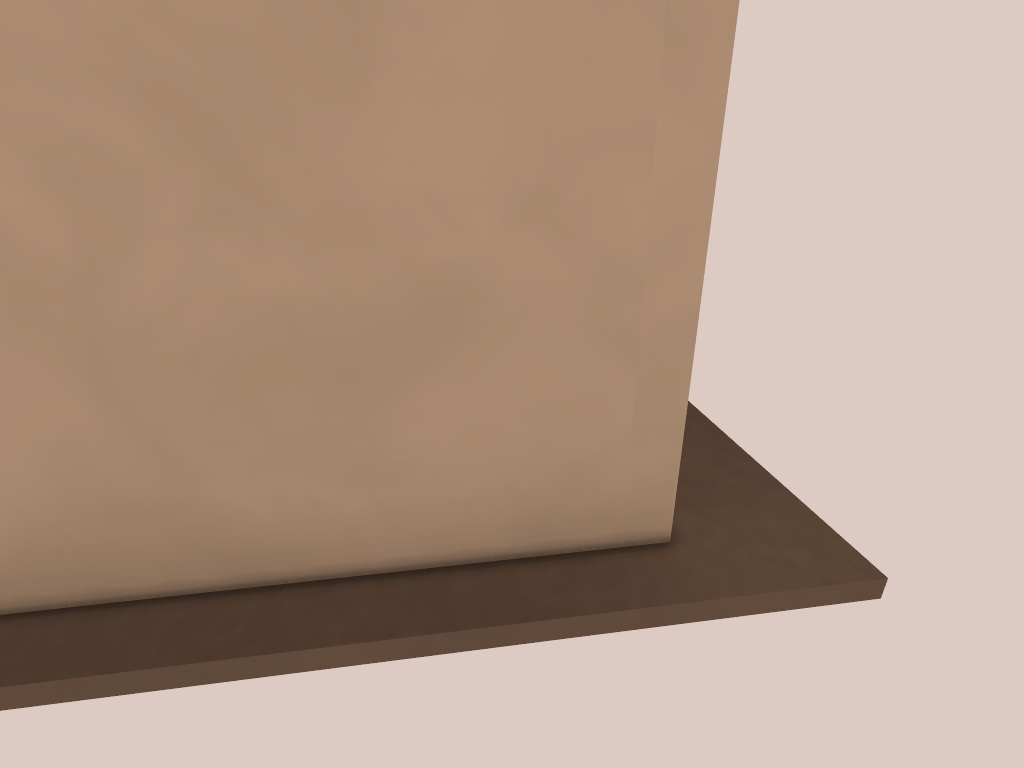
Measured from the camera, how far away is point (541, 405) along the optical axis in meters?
0.81

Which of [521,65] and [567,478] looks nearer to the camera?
[521,65]

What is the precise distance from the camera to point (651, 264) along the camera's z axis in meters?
0.74

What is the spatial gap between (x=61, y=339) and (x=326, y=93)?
1.703 ft

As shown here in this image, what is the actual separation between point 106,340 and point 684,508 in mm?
1105

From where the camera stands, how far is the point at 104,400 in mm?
718

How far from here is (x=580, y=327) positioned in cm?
76.5

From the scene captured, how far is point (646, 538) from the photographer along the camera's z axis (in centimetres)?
95.4

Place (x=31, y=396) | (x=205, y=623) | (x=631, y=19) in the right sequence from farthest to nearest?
1. (x=205, y=623)
2. (x=31, y=396)
3. (x=631, y=19)

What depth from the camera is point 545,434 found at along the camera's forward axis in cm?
83.4

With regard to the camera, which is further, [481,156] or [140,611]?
[140,611]

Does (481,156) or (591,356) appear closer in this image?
(481,156)

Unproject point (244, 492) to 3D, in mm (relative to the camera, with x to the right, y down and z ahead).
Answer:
(-458, 186, 806)

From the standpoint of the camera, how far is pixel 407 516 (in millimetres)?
864

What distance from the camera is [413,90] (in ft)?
2.01

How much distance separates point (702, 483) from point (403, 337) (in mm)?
820

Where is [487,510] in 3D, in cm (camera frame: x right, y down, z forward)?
(-4.6, 23.7, 88.1)

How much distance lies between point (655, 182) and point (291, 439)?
2.299ft

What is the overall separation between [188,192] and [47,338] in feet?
1.00

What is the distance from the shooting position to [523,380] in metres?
0.79

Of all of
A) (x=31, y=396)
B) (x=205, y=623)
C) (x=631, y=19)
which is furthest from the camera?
(x=205, y=623)

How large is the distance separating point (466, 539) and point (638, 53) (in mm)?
828

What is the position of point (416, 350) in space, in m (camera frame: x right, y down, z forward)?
(-0.152, -0.053, 0.747)
